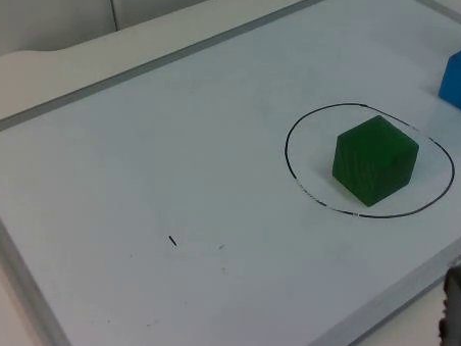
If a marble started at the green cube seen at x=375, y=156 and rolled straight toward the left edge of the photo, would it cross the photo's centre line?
yes
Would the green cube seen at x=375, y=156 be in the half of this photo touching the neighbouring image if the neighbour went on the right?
yes
